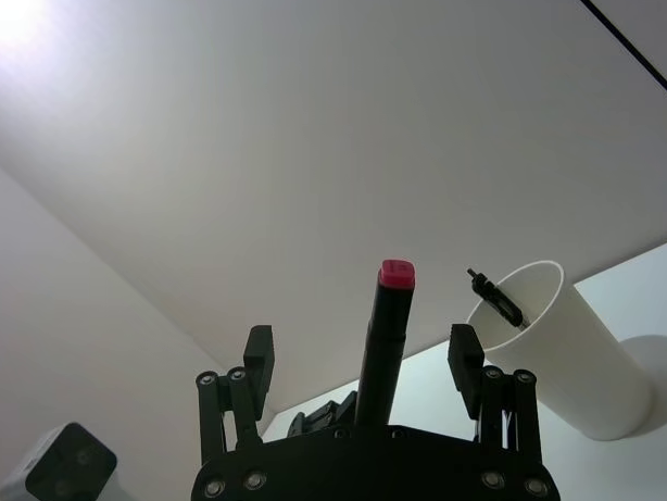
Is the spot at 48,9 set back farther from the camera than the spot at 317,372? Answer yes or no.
No.
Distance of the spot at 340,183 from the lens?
Roughly 0.549 meters.
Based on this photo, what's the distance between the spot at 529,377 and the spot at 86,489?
Roughly 0.236 meters.
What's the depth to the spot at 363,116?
Roughly 0.480 meters.
